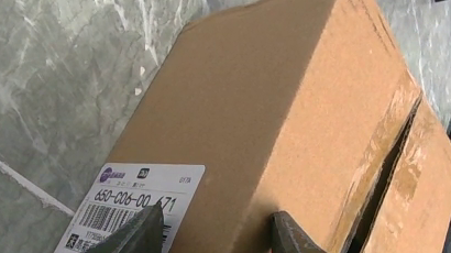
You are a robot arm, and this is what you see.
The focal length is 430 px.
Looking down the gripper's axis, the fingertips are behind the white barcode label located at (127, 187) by 3.0 cm.
